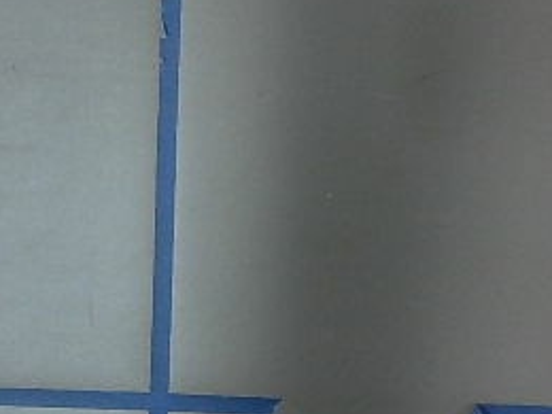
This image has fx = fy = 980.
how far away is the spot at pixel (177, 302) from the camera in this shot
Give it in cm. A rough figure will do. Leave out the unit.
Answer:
52
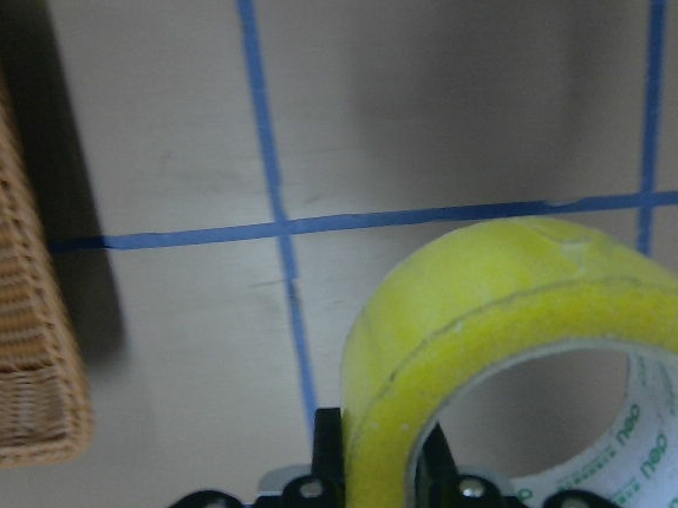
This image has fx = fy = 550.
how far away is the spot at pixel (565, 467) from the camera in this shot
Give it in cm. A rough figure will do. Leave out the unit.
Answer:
19
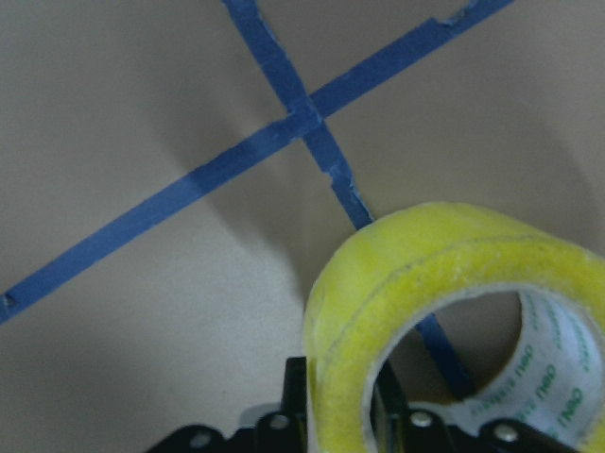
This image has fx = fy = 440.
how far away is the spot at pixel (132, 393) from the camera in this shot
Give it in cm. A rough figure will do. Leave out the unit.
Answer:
19
